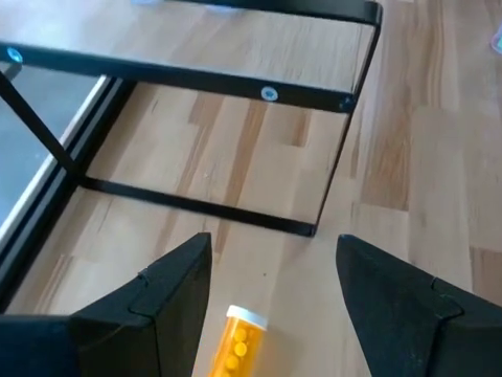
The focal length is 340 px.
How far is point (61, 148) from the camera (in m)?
0.251
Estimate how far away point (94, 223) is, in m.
0.269
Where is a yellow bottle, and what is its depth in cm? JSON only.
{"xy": [246, 325], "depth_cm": 21.0}
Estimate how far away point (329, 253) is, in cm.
24.8
